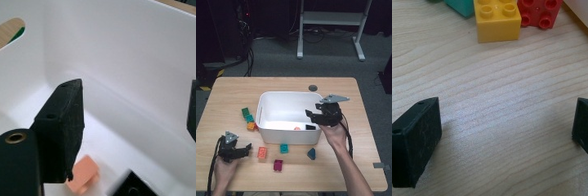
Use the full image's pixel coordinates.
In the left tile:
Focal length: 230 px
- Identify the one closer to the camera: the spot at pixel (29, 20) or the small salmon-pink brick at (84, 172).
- The small salmon-pink brick at (84, 172).
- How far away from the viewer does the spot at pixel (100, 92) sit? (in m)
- About 0.313 metres.
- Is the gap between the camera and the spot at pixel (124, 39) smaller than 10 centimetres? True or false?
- false
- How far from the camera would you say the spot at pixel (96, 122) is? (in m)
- The spot at pixel (96, 122) sits about 0.286 metres away.
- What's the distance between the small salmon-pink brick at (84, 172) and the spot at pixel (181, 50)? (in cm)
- I get 14.7 centimetres.
